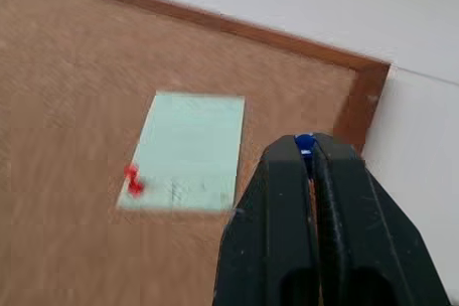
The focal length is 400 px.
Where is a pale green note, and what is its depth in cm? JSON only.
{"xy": [186, 152], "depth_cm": 19.2}
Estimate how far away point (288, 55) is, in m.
0.259
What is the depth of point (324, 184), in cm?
7.6
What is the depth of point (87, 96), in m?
0.217
